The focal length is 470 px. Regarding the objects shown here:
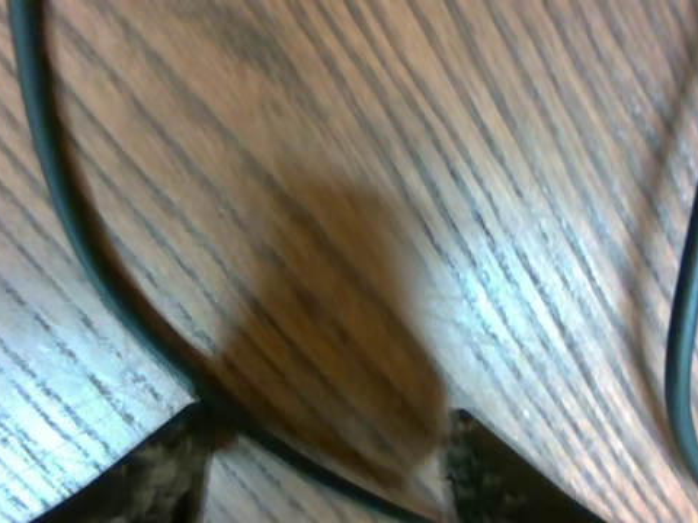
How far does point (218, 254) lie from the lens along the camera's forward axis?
0.090m

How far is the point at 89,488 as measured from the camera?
5.9cm

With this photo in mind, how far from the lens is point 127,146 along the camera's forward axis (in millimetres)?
84

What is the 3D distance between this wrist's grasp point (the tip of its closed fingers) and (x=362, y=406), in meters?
0.009

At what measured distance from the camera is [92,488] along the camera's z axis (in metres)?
0.059

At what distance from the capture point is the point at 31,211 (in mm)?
85

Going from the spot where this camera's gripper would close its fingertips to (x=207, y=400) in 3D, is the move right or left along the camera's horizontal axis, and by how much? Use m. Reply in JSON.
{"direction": "left", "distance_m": 0.025}

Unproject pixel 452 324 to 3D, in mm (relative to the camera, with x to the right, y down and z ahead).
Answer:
(21, 13, 98)

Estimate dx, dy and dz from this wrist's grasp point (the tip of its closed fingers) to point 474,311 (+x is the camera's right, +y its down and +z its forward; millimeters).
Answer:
(30, -24, 2)

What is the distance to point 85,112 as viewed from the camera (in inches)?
3.22

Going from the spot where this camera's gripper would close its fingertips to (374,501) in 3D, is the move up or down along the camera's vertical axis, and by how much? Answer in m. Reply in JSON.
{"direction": "down", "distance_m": 0.019}

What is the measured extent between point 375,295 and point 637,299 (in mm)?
56

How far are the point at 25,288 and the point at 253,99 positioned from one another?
5.6cm

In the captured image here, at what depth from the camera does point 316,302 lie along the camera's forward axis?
0.094 meters

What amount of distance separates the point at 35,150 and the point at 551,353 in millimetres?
108

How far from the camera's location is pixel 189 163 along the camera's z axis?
86mm

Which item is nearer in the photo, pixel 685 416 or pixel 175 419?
pixel 175 419

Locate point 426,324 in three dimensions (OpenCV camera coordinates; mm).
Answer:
(16, 13, 97)

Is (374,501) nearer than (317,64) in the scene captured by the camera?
No

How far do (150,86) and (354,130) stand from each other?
37 mm

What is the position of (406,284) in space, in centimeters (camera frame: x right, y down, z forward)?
(1.1, 0.4, 9.5)

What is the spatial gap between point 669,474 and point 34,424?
0.141m

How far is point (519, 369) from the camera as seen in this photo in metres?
0.101

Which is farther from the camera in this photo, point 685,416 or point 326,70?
point 685,416

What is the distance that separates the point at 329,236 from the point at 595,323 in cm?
5.9
